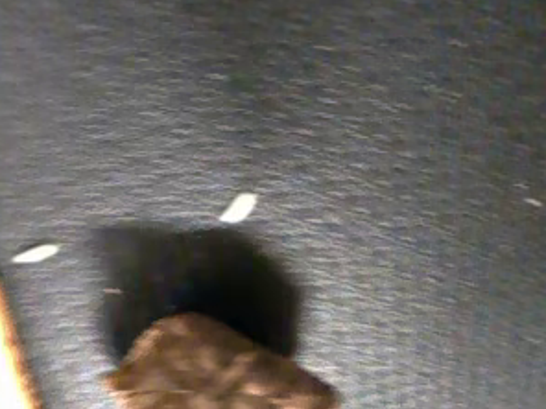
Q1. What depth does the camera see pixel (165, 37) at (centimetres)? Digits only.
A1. 9.9

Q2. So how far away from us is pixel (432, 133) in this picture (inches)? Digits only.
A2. 4.7

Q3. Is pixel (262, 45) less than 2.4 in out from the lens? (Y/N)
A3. N.

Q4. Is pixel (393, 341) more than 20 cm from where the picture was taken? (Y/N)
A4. N.

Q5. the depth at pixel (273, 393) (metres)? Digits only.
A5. 0.118

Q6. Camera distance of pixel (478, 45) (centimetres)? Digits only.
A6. 11.3

